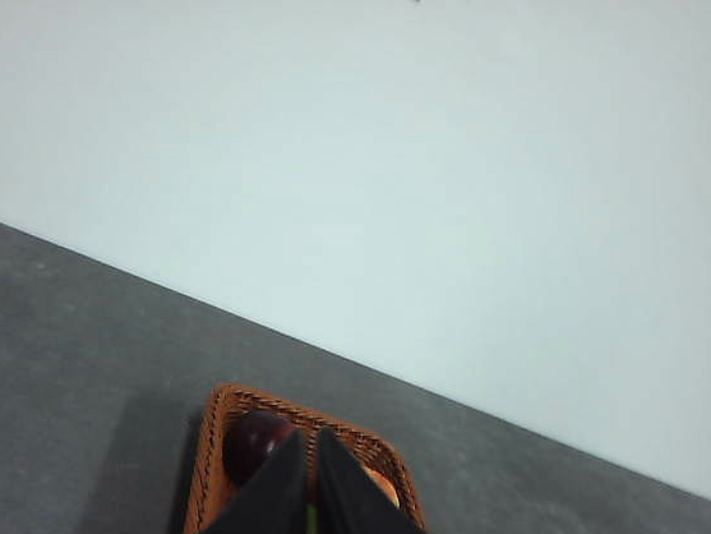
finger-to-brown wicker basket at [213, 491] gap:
30 centimetres
